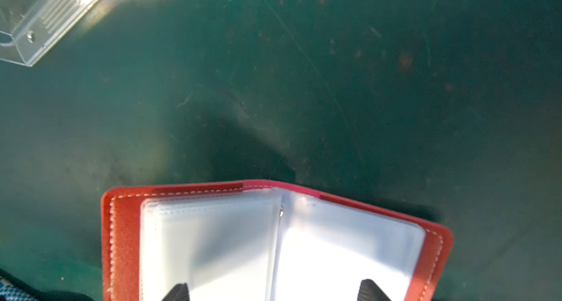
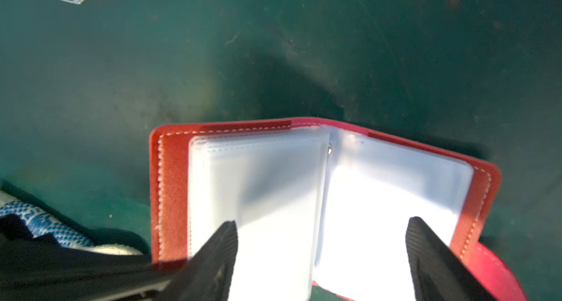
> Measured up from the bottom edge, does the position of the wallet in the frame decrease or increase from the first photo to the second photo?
Increase.
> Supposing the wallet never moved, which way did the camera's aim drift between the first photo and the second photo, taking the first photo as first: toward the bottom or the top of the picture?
The bottom.
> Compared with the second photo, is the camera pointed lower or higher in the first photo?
Higher.
